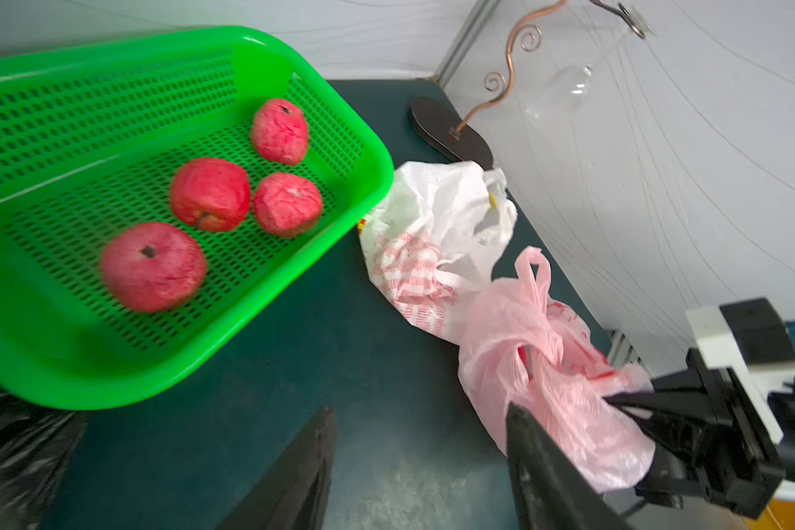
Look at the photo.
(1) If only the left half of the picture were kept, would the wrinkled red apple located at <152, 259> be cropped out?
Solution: No.
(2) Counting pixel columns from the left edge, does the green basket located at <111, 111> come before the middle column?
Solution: Yes.
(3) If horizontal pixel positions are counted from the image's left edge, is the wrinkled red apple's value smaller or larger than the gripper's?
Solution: Smaller.
